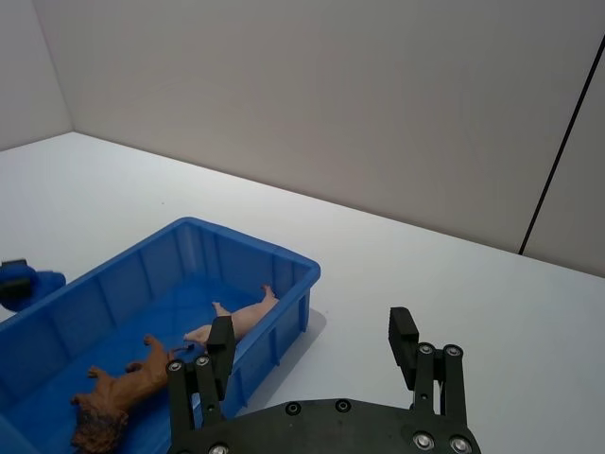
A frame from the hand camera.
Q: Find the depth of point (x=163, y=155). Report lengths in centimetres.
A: 75.0 cm
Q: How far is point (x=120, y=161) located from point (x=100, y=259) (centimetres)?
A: 31.5 cm
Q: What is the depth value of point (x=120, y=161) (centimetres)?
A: 72.2 cm
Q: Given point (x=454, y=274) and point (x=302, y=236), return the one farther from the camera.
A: Point (x=302, y=236)
